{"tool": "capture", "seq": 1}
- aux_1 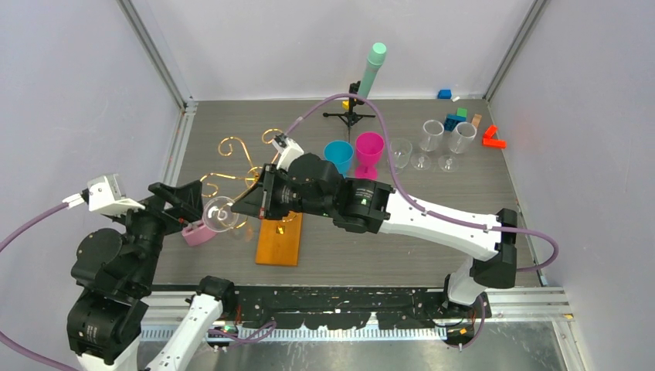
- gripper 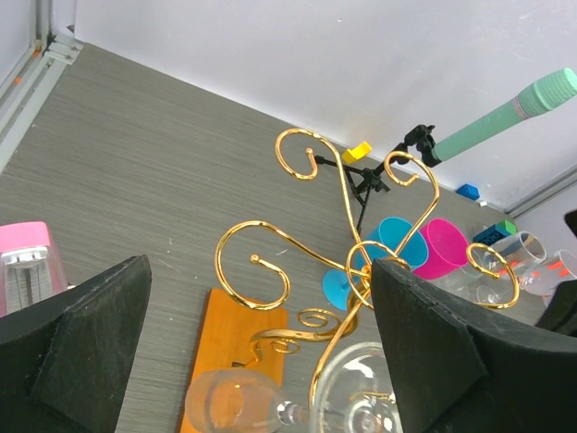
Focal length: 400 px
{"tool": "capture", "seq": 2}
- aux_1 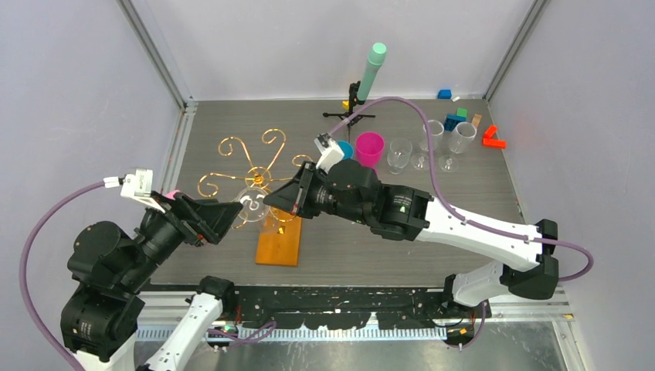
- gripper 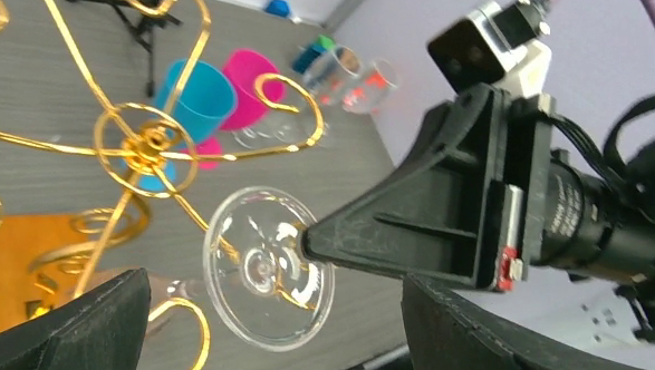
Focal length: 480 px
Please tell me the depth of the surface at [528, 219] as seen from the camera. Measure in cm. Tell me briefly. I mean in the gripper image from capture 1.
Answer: The distance from the camera to the surface at [528, 219] is 108.9cm.
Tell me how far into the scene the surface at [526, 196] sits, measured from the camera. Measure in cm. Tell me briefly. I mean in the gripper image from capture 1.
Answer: The estimated depth of the surface at [526, 196] from the camera is 108.5cm.
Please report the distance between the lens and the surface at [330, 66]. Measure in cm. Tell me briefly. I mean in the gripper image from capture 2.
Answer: The distance from the camera to the surface at [330, 66] is 76.1cm.
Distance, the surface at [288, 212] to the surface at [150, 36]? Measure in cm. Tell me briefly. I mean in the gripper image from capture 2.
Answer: The surface at [288, 212] and the surface at [150, 36] sit about 61.3cm from each other.
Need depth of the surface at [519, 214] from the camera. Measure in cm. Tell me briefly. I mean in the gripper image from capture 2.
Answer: The surface at [519, 214] is at a depth of 23.0cm.
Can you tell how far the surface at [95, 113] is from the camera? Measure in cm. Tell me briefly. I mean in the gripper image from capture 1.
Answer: The range from the camera to the surface at [95, 113] is 64.9cm.
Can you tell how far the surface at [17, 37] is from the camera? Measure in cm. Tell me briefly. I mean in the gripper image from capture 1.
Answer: From the lens, the surface at [17, 37] is about 64.5cm away.
